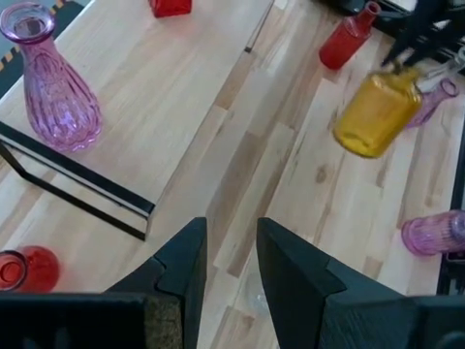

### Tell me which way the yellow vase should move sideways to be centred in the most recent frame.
left

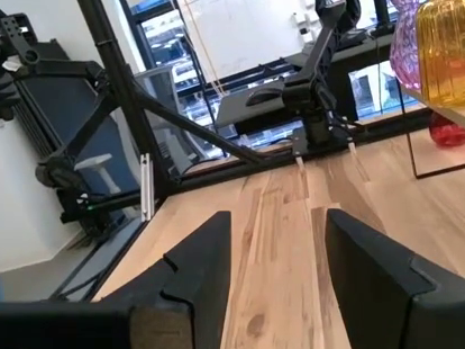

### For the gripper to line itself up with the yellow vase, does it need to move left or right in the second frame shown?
right

